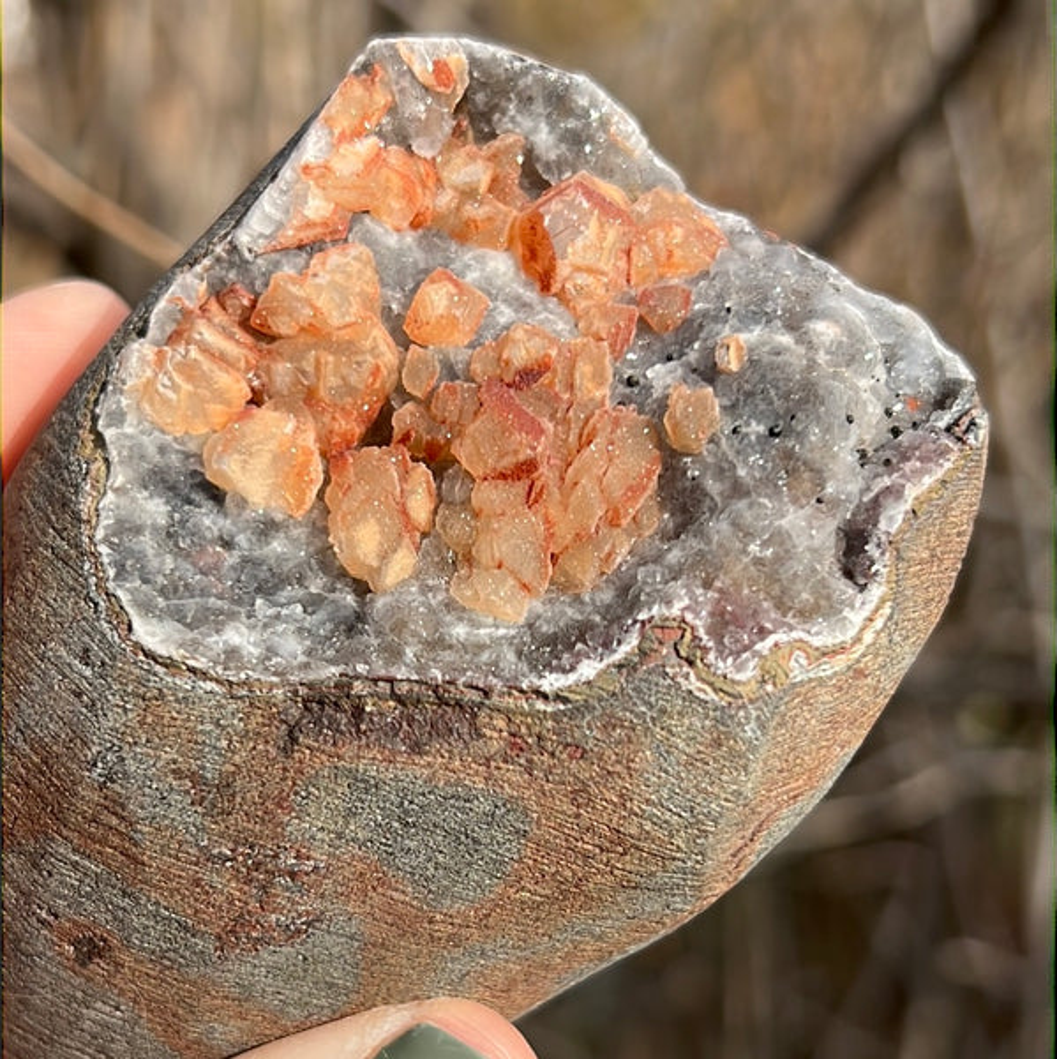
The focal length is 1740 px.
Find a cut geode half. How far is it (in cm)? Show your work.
Location: (719, 505)
Opposite edges: (104, 442), (973, 399)
Size in pixels = √((973 − 104)² + (442 − 399)²) = 870 px
Real size ≈ 7.0 cm
Distance = focal length × real size / size in pixels = 1740 × 7.0 / 870 = 14.0 cm
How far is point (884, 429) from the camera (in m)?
0.142
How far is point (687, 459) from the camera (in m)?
0.142
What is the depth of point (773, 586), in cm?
13.6
